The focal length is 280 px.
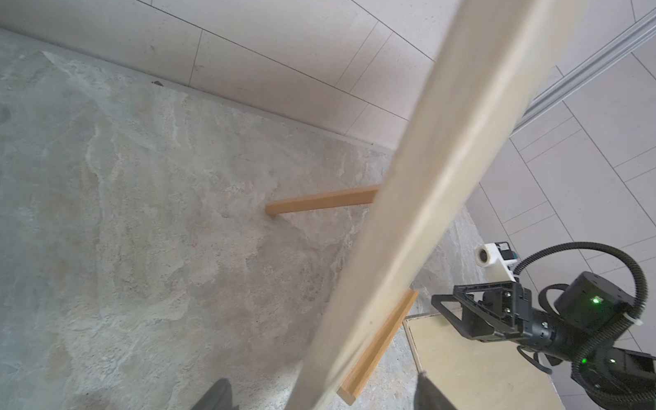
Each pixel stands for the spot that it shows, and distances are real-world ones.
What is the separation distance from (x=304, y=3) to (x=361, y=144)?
0.930 ft

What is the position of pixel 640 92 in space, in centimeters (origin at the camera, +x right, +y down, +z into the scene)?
(66.1, -22.0, 61.5)

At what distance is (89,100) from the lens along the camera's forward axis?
0.315 meters

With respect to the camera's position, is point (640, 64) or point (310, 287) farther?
point (640, 64)

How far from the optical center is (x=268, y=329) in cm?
30.1

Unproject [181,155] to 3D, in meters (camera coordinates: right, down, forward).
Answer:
(-0.182, -0.057, 0.347)

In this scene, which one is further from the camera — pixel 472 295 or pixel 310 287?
pixel 472 295

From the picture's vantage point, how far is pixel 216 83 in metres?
0.447

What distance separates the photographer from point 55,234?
0.777 feet

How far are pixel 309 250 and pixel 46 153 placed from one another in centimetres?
29.3

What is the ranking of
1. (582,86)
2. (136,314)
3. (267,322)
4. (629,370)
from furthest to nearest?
(582,86), (629,370), (267,322), (136,314)

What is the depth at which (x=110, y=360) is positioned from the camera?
0.705ft

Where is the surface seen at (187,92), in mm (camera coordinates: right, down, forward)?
(-198, -147, 402)

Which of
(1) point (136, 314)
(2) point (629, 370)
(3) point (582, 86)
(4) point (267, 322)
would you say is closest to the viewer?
(1) point (136, 314)

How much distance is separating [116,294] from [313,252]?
22.7 centimetres

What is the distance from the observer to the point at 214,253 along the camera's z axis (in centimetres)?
30.9

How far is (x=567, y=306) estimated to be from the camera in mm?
373

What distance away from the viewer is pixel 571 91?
0.694 meters

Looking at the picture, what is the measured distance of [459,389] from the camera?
0.428 m

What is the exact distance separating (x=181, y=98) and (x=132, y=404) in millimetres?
341

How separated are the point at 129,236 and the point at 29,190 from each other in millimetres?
84

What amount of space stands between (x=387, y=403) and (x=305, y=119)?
0.474m

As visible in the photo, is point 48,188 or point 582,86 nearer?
point 48,188
